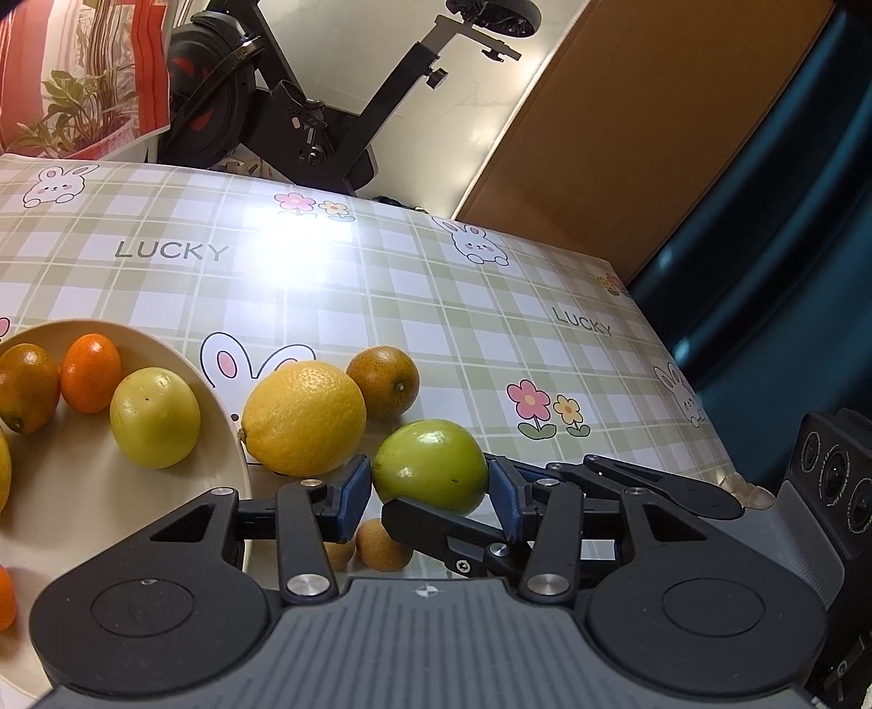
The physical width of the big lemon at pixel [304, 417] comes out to 2 in.
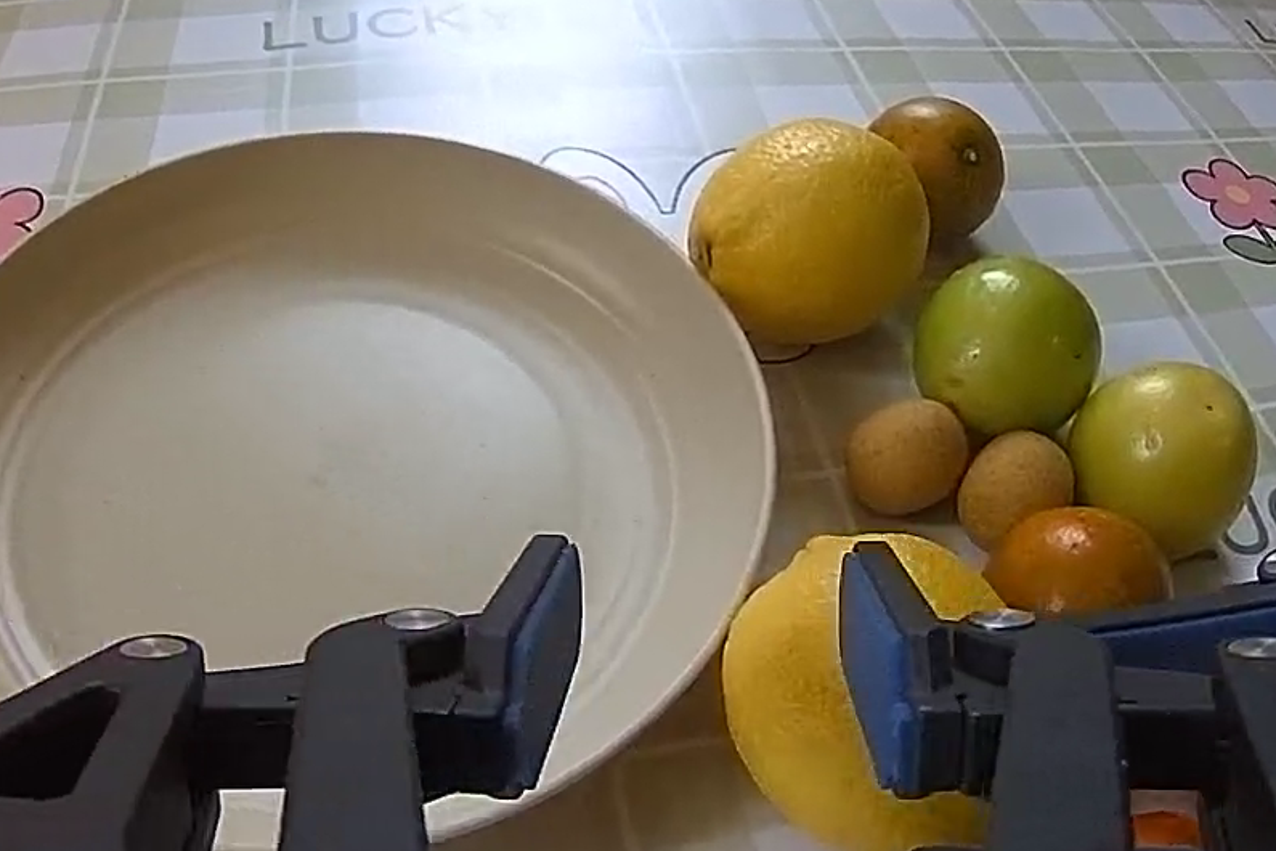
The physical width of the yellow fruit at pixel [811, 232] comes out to 2 in.
